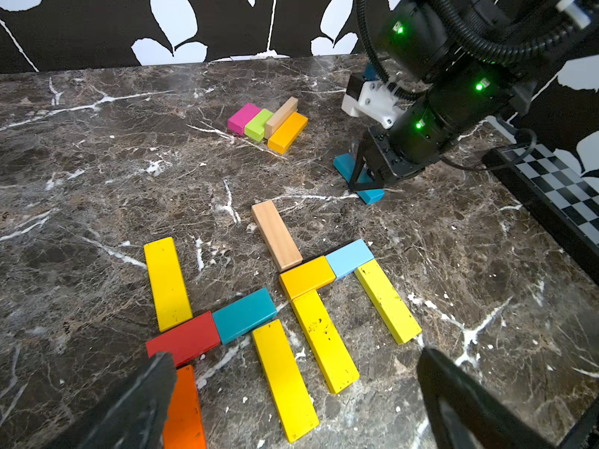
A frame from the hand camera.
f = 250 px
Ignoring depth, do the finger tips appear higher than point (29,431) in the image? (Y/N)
Y.
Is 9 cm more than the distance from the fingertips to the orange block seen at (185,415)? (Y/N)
N
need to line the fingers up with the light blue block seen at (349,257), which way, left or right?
Right, no doubt.
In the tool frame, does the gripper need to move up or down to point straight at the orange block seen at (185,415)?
For pointing at the orange block seen at (185,415), the required vertical shift in the tool frame is down.
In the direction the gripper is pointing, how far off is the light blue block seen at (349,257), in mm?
I'd say 196 mm.
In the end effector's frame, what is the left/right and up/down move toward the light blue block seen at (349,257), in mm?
The gripper should go 71 mm right and 94 mm down.
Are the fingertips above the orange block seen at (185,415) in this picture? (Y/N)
Y.
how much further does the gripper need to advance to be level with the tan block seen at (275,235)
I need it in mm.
Looks like 206 mm.
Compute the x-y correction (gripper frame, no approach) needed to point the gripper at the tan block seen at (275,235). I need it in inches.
The in-plane displacement from the gripper axis to the tan block seen at (275,235) amounts to 0.8 in left and 2.7 in down.
